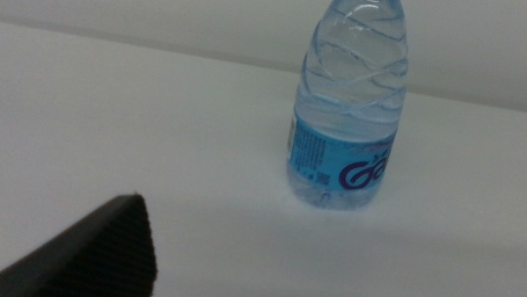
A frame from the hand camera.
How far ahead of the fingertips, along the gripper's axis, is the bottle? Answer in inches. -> approx. 6.7 inches
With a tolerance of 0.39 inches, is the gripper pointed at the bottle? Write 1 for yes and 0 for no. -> 0
